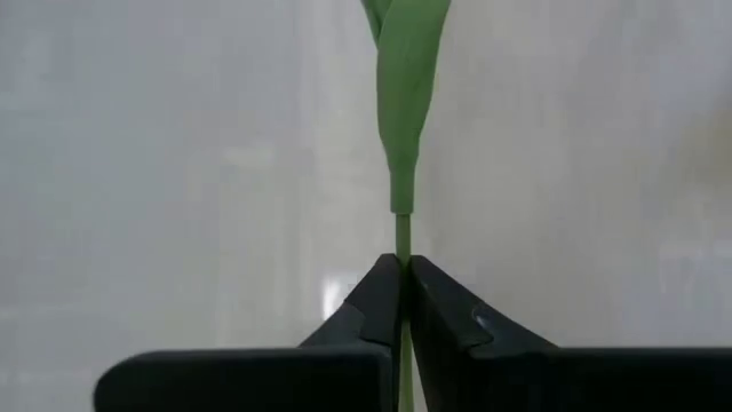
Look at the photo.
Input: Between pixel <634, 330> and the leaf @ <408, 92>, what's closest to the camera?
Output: leaf @ <408, 92>
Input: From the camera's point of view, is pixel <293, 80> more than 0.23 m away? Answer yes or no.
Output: No
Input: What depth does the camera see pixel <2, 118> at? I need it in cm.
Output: 19.8
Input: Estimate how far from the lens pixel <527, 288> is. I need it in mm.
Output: 150
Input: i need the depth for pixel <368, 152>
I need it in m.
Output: 0.172
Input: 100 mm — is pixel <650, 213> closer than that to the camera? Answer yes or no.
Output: No
